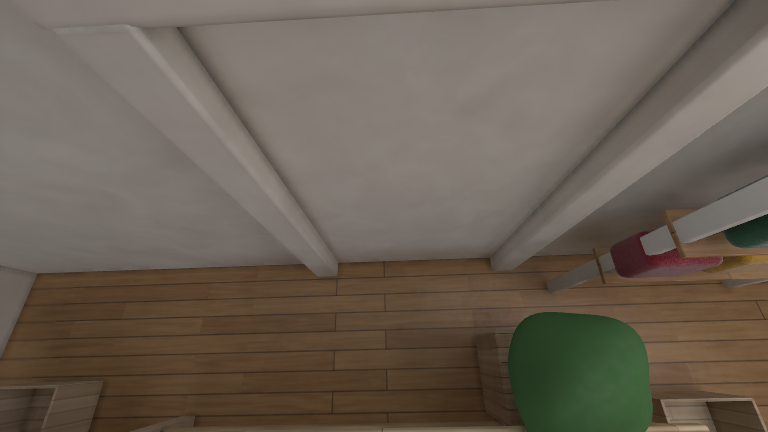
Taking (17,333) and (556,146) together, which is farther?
(17,333)

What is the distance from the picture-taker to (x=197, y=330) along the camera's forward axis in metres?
2.499

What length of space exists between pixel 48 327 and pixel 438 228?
3.314 meters

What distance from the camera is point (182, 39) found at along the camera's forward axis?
2.468 ft

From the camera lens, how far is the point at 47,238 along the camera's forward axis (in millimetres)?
1978

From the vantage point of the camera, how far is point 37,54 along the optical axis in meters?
0.788

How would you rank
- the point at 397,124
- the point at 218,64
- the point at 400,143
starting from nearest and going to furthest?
the point at 218,64 < the point at 397,124 < the point at 400,143

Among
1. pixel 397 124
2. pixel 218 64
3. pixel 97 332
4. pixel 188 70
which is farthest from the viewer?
pixel 97 332

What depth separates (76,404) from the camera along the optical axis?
216.8 centimetres

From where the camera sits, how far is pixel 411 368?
2.316m

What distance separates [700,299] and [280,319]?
3341mm

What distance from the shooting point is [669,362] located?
88.76 inches

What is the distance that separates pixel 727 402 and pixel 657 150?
7.072 feet

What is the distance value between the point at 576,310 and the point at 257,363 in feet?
8.306

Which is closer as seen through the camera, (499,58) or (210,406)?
(499,58)

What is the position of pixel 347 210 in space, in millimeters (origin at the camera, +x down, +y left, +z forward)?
(-30, 201, 1695)

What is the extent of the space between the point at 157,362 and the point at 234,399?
0.713 m

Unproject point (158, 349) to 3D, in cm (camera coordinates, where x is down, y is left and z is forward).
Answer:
(106.6, 180.0, 245.4)

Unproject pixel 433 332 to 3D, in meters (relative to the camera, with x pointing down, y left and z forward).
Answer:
(0.914, -0.388, 2.411)

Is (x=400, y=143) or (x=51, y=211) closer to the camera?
(x=400, y=143)

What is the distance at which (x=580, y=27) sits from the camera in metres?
0.756

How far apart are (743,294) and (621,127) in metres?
2.591

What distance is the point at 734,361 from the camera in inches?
88.11
